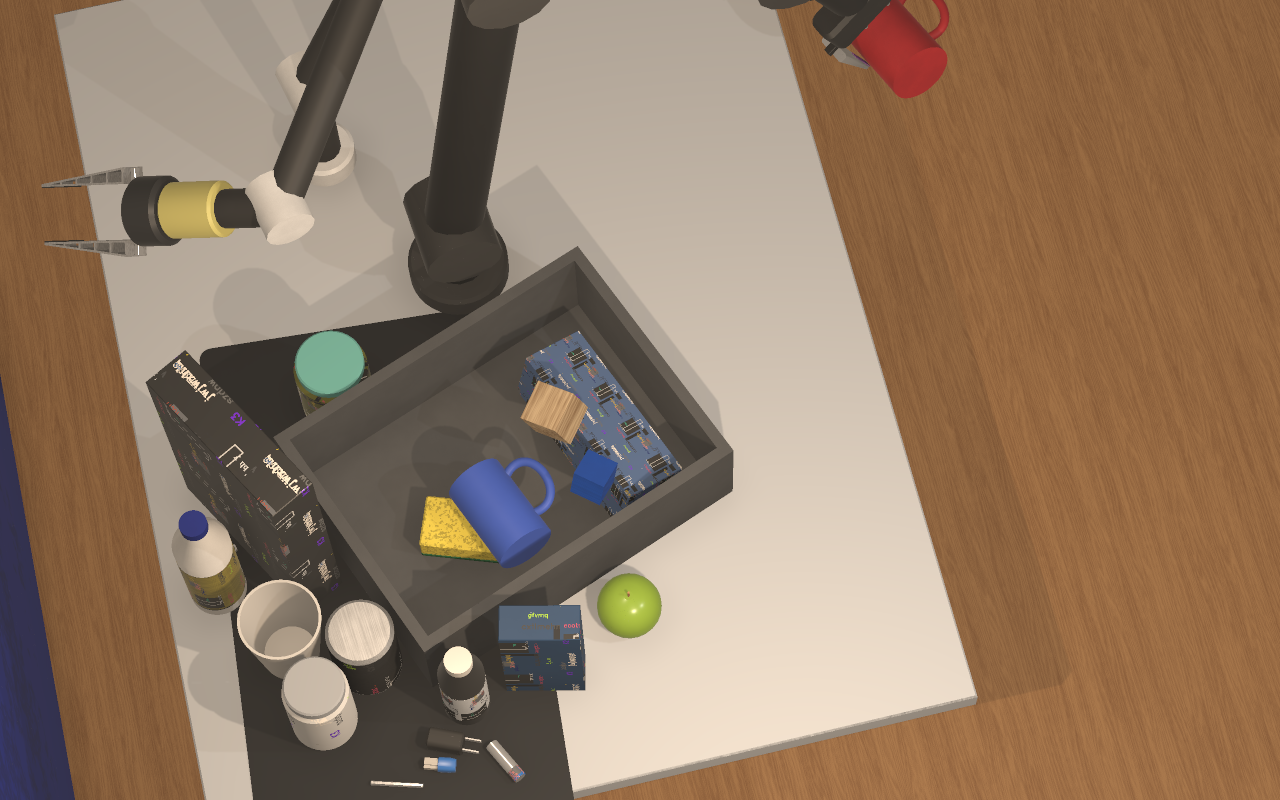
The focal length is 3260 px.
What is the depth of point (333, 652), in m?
3.46
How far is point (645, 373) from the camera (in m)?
3.62
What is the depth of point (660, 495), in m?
3.50
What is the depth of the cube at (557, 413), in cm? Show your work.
Actual size ≈ 6.0 cm
Endpoints: (529, 400), (579, 424)
Size in pixels = √((579 - 529)² + (424 - 400)²) = 55 px
Depth = focal length · actual size / size in pixels = 3260 · 6.0 / 55 = 355.6 cm
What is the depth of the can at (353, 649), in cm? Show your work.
Actual size ≈ 7.3 cm
Endpoints: (330, 656), (396, 638)
Size in pixels = √((396 - 330)² + (656 - 638)²) = 68 px
Depth = focal length · actual size / size in pixels = 3260 · 7.3 / 68 = 350.0 cm
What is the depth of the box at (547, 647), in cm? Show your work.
Actual size ≈ 8.9 cm
Endpoints: (499, 647), (584, 647)
Size in pixels = 584 - 499 = 85 px
Depth = focal length · actual size / size in pixels = 3260 · 8.9 / 85 = 341.3 cm
